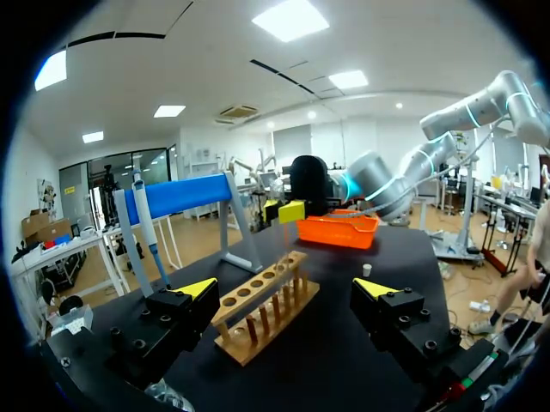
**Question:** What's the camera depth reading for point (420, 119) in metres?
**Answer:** 3.41

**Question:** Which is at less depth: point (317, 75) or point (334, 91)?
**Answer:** point (317, 75)

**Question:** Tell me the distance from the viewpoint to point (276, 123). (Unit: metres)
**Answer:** 5.13

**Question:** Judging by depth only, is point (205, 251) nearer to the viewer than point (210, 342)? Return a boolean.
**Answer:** false

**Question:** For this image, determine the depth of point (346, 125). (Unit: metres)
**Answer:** 4.65

